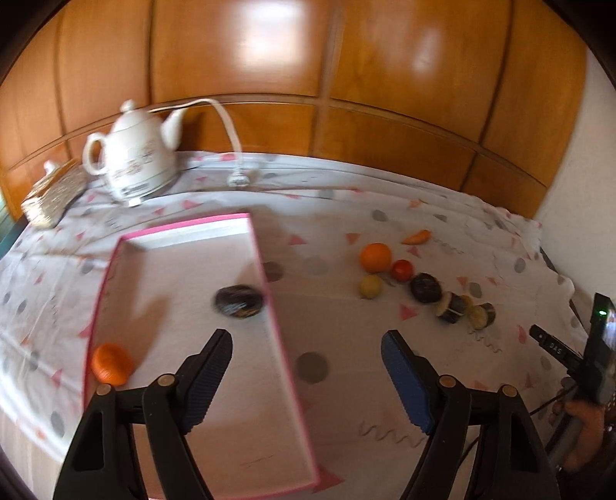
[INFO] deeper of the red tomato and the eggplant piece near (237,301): red tomato
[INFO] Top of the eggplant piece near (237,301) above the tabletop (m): 0.034
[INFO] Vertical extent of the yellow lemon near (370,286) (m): 0.017
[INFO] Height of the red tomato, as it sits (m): 0.018
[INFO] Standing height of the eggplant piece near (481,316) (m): 0.028
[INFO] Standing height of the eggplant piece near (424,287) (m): 0.018
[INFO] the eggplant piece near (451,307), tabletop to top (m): 0.030
